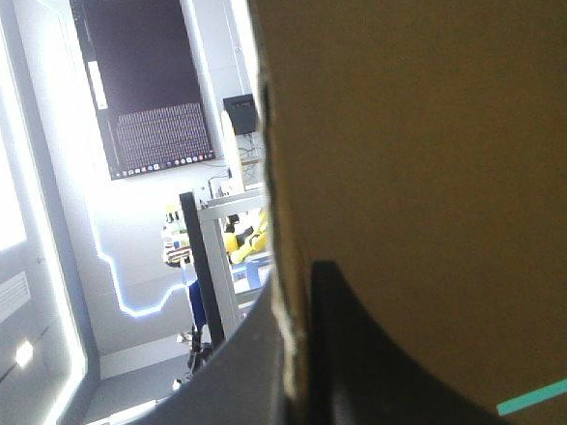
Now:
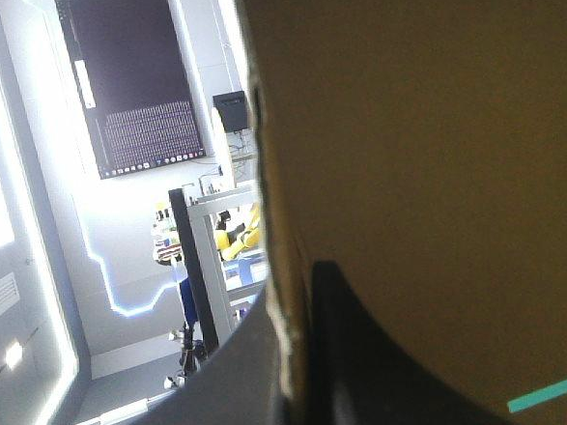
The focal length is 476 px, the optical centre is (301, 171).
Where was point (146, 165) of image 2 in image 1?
[156, 167]
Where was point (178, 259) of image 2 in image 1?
[187, 261]
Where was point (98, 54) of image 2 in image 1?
[111, 55]
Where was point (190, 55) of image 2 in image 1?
[202, 58]
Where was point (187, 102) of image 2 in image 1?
[198, 104]
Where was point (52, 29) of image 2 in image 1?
[66, 31]
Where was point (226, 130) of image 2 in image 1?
[236, 133]
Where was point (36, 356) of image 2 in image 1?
[46, 356]
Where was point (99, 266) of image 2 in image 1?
[109, 266]
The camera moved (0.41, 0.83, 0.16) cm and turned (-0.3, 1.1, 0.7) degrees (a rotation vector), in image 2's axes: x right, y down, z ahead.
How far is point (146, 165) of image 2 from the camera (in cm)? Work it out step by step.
Same point in image 1: (156, 167)
Lens distortion: small
Without the rotation = (156, 167) rotated by (0.3, -1.1, -0.7) degrees = (146, 166)
Shift in y = 166 - 165 = 1 px, too small to triangulate
Depth by eye ≈ 514.9 cm
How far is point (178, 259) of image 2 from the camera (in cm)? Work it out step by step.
Same point in image 1: (187, 261)
Lens distortion: small
Without the rotation = (187, 261) rotated by (0.3, -1.1, -0.7) degrees = (179, 260)
Shift in x = 179 - 178 = 1 px, too small to triangulate
Depth by eye ≈ 258.1 cm
